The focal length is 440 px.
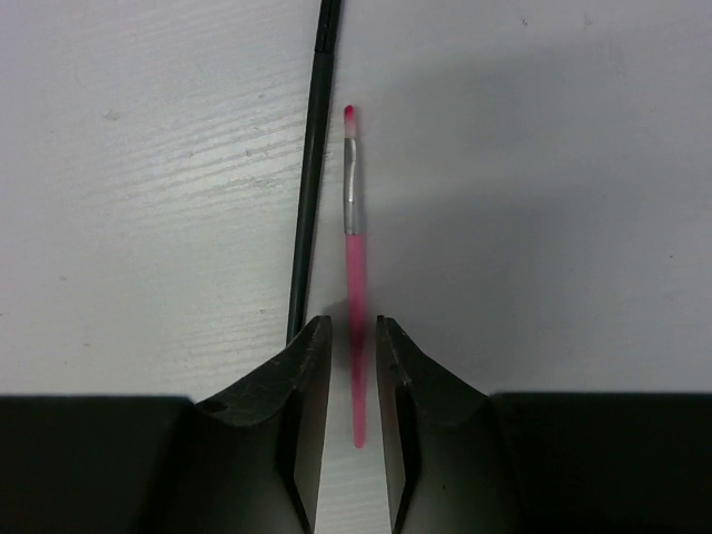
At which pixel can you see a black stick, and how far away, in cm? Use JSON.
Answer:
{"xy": [314, 167], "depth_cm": 13.3}

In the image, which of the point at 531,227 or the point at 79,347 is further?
the point at 79,347

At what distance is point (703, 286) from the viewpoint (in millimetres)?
140

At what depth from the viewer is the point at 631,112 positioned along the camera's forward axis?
127 mm

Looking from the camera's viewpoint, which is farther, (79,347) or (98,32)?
(79,347)

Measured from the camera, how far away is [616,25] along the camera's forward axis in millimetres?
122

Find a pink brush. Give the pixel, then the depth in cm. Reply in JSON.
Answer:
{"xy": [352, 221], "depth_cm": 14.0}

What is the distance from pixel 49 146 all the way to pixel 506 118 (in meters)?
0.144

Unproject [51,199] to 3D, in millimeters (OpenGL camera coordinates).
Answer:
(-100, 22, -144)

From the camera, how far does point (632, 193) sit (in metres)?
0.133

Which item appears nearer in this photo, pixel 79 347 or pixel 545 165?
pixel 545 165

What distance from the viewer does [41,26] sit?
13.0 cm

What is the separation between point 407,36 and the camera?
0.412ft

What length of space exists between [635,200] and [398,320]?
0.272 ft

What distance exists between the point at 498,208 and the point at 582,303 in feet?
0.141

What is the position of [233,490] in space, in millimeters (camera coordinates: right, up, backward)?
(-13, -24, -47)

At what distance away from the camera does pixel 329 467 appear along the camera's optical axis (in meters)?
0.166

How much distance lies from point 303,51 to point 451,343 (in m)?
0.104

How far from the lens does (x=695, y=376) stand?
14.8 cm
